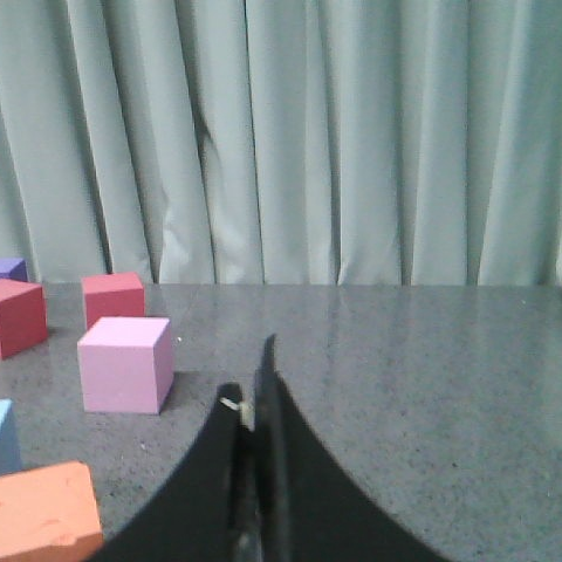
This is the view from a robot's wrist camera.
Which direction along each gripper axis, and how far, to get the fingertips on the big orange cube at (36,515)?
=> 10.0 centimeters left, then 13.4 centimeters down, then 11.6 centimeters forward
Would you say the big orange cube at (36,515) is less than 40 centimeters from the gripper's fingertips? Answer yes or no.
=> Yes
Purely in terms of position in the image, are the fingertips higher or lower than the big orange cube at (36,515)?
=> Higher
